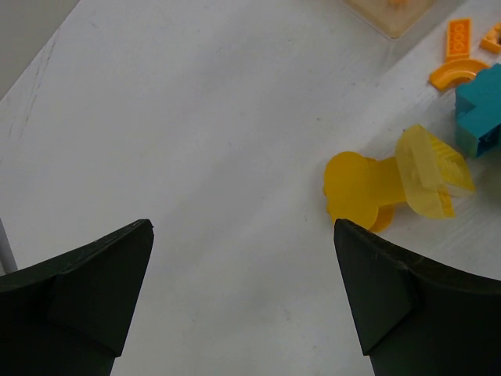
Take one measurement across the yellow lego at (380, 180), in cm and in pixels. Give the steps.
Physical span ~ 10.2 cm
Endpoints: (324, 192), (465, 164)
Span in pixels = sqrt((465 - 324)**2 + (192 - 164)**2) = 144 px
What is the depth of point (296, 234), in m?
0.273
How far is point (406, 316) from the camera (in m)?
0.080
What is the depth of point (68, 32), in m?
0.461
